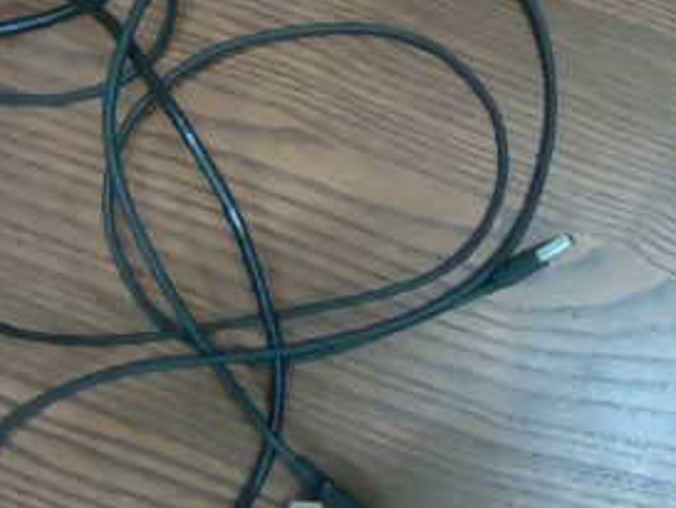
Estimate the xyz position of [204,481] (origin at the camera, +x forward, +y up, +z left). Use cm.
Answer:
(29.0, -8.0, 4.5)

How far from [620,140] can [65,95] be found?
0.682 feet

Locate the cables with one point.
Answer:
(234,355)

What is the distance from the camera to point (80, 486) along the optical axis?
29.5cm

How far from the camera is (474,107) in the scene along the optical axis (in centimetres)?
30.7

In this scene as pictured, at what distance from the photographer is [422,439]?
284mm

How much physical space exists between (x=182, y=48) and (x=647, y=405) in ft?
0.72

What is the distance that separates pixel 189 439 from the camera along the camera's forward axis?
293 mm

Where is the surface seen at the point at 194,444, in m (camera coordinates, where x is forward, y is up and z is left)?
(0.293, -0.067, 0.049)

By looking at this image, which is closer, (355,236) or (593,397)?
(593,397)

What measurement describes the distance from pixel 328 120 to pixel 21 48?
0.12 metres

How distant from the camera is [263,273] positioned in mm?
303

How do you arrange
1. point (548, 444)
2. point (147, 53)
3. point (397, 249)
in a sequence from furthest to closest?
point (147, 53), point (397, 249), point (548, 444)

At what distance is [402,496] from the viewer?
0.921 ft

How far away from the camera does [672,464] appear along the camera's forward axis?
0.27m

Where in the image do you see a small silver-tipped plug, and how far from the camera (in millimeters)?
(548, 249), 288 millimeters

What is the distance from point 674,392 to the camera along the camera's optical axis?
276 mm

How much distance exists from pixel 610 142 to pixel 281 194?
12.6 centimetres

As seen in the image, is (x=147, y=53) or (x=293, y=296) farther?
(x=147, y=53)
